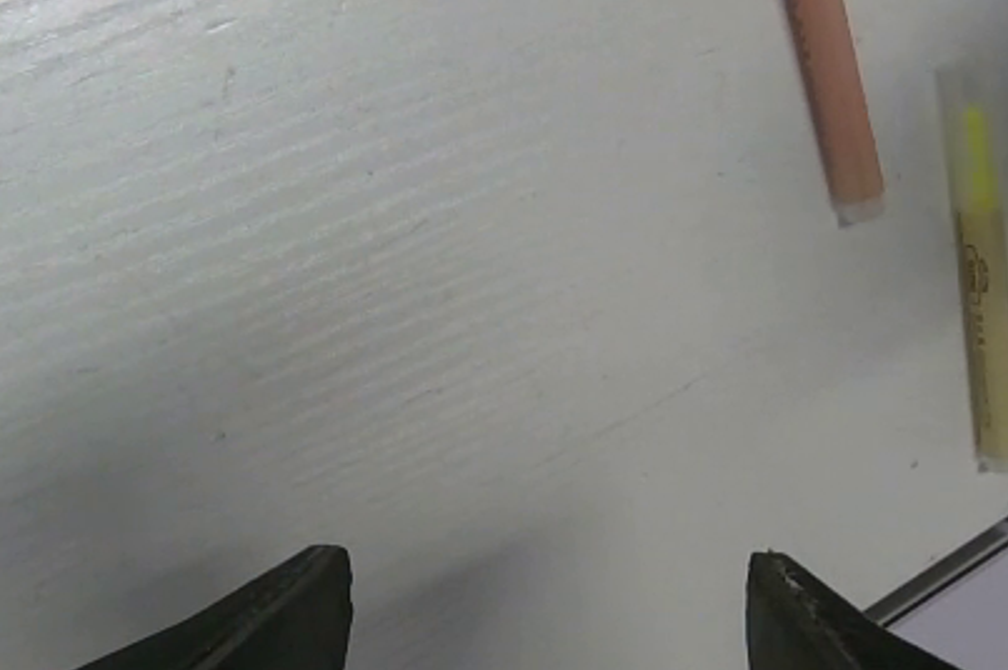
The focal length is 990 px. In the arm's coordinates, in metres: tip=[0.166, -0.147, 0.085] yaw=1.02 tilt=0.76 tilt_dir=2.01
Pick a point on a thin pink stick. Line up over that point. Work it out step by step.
Thin pink stick: pixel (819, 41)
Spot straight below the gripper: (394, 455)
Offset right in the image ≈ 0.102 m
Offset up in the image ≈ 0.090 m
Image right, in the arm's axes = (cos(yaw), sin(yaw)) = (cos(1.02), sin(1.02)) = (0.523, 0.852)
Image up, in the arm's axes = (-sin(yaw), cos(yaw)) = (-0.852, 0.523)
Move = offset right × image right + offset up × image up = 0.102 × (0.523, 0.852) + 0.090 × (-0.852, 0.523) = (-0.023, 0.134) m
Target = tip + move = (0.166, -0.147) + (-0.023, 0.134) = (0.143, -0.013) m
Distance to move = √((-0.023)² + 0.134²) = 0.136 m
Lined up already (within 0.02 m)? 0.136 ≥ 0.02, so no
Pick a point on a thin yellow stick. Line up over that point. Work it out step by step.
Thin yellow stick: pixel (979, 266)
Spot straight below the gripper: (394, 455)
Offset right in the image ≈ 0.163 m
Offset up in the image ≈ 0.036 m
Image right, in the arm's axes = (cos(yaw), sin(yaw)) = (cos(1.02), sin(1.02)) = (0.523, 0.852)
Image up, in the arm's axes = (-sin(yaw), cos(yaw)) = (-0.852, 0.523)
Move = offset right × image right + offset up × image up = 0.163 × (0.523, 0.852) + 0.036 × (-0.852, 0.523) = (0.055, 0.158) m
Target = tip + move = (0.166, -0.147) + (0.055, 0.158) = (0.221, 0.011) m
Distance to move = √(0.055² + 0.158²) = 0.167 m
Lined up already (within 0.02 m)? 0.167 ≥ 0.02, so no
